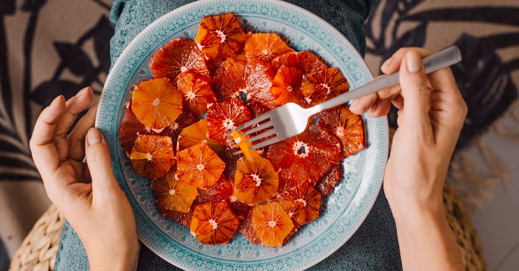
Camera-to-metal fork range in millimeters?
About 350 millimetres from the camera.
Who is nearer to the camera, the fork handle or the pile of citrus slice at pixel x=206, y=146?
The fork handle is closest.
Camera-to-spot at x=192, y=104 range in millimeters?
Estimated at 367 millimetres.
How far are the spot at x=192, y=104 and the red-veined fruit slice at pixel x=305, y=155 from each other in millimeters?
It's about 111 millimetres.
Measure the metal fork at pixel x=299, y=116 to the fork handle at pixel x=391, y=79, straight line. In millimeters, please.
Around 80 millimetres.
